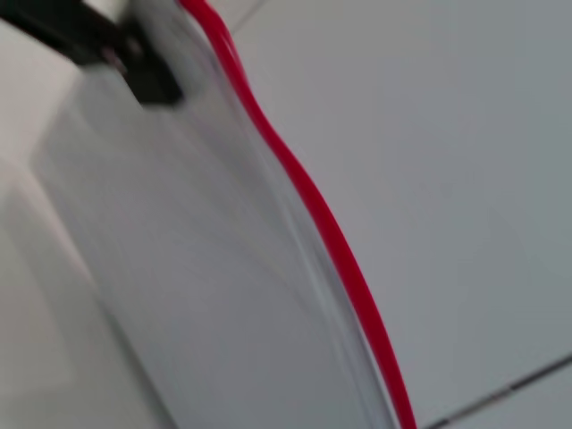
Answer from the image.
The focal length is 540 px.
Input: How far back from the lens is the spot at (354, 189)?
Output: 37.9 cm
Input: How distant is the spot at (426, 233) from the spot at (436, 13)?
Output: 14.4 cm
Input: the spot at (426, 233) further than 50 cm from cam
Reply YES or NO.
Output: NO
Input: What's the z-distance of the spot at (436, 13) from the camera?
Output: 35.7 cm
